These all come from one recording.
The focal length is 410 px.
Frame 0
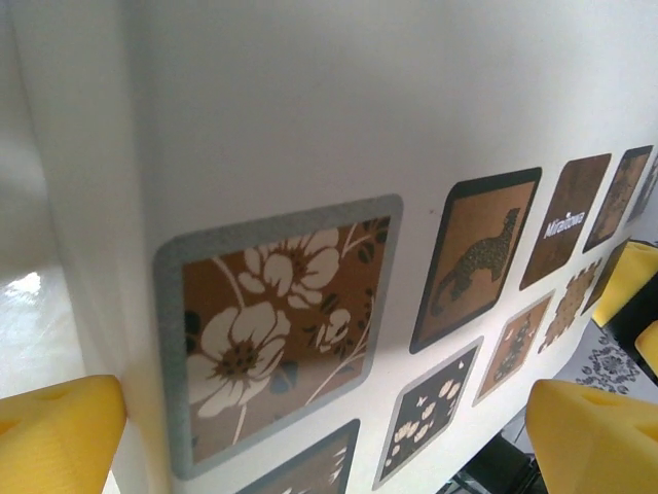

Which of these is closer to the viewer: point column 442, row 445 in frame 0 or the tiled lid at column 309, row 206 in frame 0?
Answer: the tiled lid at column 309, row 206 in frame 0
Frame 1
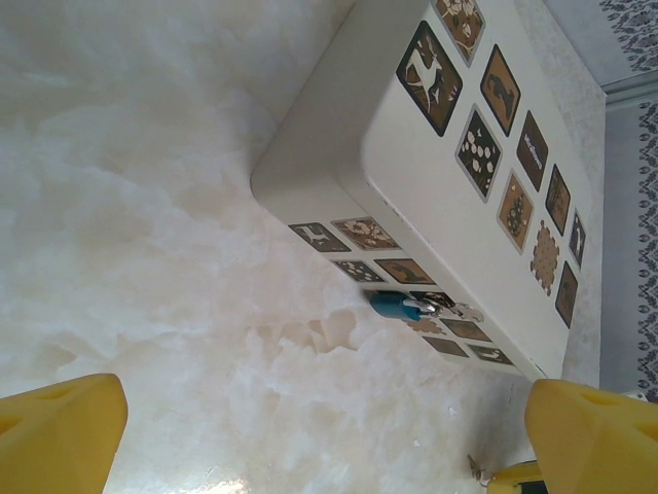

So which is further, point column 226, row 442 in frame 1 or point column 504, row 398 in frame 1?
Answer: point column 504, row 398 in frame 1
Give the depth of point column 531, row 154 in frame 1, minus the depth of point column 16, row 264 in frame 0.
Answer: 15.2 cm
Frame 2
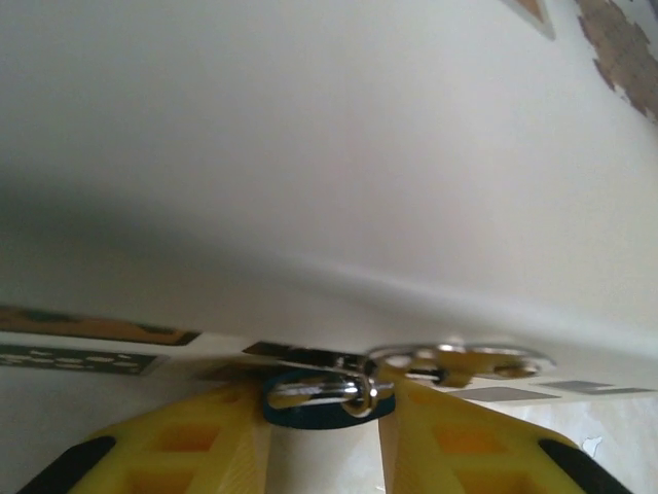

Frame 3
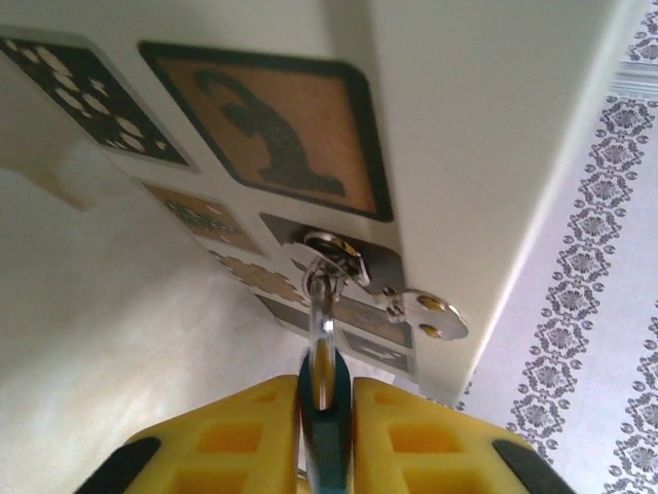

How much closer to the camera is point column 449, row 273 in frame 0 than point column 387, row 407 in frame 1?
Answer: 18.3 cm
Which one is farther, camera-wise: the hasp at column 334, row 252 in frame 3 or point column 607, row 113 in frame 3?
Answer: point column 607, row 113 in frame 3
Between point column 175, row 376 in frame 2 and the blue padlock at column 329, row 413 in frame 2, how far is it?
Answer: 3.6 cm
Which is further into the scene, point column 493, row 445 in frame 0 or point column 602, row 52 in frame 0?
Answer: point column 493, row 445 in frame 0
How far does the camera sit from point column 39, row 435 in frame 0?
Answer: 6.8 cm
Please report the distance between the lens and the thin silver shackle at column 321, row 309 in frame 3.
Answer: 7.5 cm
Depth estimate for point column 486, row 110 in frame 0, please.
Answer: 8.7 cm
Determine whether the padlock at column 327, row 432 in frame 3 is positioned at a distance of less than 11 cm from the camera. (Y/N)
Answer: Y
